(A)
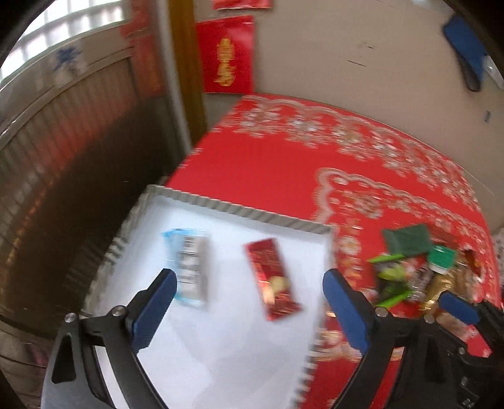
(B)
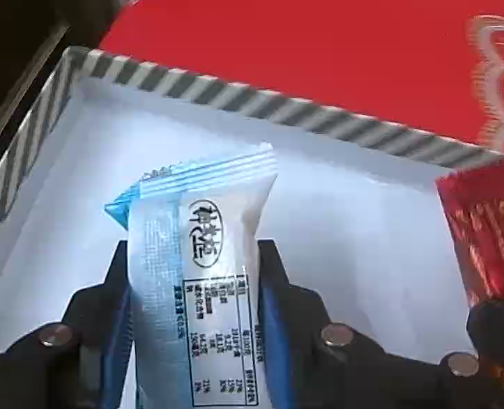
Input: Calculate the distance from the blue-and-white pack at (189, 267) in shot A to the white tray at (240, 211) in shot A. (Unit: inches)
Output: about 3.1 in
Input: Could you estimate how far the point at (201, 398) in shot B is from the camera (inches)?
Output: about 3.7 in
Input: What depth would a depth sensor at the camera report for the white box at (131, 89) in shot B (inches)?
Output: about 7.0 in
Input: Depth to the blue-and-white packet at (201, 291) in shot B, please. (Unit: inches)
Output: about 3.9 in
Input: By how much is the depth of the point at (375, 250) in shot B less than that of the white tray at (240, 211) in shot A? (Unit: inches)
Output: 1.3 in
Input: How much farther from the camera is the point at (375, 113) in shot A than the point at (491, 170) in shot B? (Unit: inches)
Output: 12.1 in
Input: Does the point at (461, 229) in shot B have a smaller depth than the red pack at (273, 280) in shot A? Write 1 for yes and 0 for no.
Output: 1
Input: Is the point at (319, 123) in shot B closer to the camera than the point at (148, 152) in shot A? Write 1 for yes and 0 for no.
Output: 1
